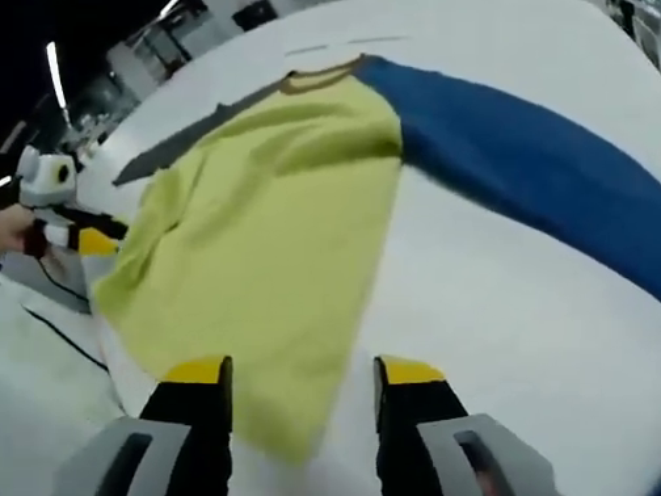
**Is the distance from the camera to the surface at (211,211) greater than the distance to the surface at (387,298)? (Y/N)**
Y.

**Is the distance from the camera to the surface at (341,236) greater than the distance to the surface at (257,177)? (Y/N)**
N.

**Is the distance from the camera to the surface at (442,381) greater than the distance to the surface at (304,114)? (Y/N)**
N.

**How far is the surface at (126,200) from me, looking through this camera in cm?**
39.2 cm.

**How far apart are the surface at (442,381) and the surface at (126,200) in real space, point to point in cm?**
52.1 cm.

